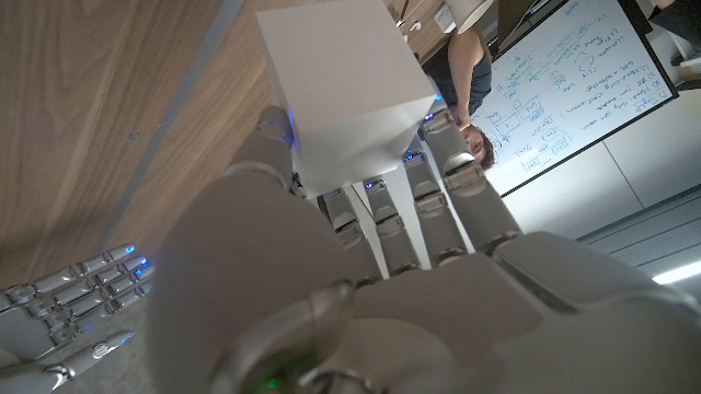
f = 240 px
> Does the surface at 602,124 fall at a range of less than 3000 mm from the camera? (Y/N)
Y
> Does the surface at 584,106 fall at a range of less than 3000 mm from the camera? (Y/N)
Y
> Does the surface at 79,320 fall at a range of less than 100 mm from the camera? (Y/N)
N
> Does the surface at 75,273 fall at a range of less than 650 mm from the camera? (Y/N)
Y
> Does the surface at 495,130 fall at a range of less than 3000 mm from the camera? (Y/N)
Y
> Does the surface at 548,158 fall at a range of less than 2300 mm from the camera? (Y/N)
Y
